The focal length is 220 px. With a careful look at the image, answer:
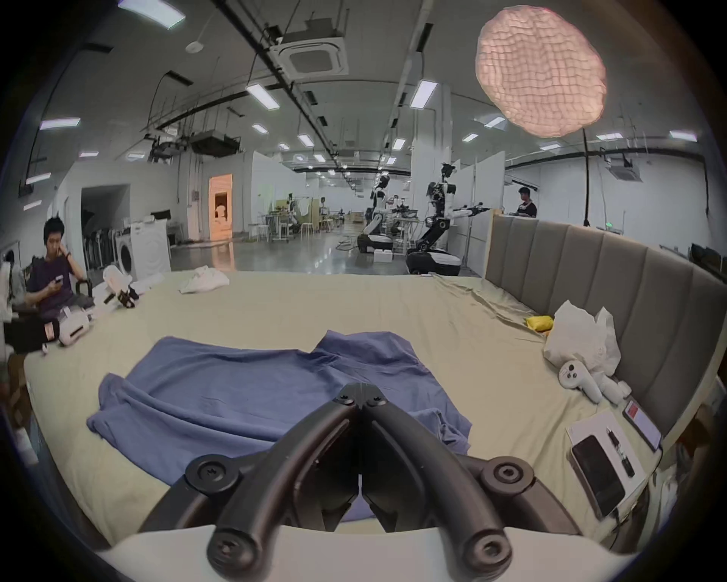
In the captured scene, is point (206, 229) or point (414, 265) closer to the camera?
point (414, 265)

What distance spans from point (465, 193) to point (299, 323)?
371.1 cm

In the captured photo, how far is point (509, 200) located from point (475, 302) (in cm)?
771.4

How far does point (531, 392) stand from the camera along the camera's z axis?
0.31m

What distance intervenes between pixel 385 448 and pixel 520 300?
92.7 cm

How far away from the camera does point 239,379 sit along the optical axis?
0.34 metres

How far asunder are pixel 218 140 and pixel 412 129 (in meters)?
5.87

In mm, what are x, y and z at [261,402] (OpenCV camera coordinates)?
(-167, 182, 297)

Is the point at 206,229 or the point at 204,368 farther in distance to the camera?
the point at 206,229

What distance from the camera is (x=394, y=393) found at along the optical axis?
1.116 feet

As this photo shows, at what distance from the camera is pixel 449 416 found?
28.4cm

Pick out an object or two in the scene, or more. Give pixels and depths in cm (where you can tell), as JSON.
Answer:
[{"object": "shirt", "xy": [255, 385], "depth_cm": 32.9}, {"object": "white bag", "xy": [578, 334]}]

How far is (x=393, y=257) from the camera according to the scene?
12.448 feet

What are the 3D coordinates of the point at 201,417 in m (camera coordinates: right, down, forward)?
(-0.258, 0.200, 0.238)

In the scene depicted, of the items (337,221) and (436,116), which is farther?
(337,221)

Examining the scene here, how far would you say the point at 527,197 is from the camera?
2998mm

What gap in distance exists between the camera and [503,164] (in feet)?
6.34

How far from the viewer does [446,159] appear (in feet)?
11.02
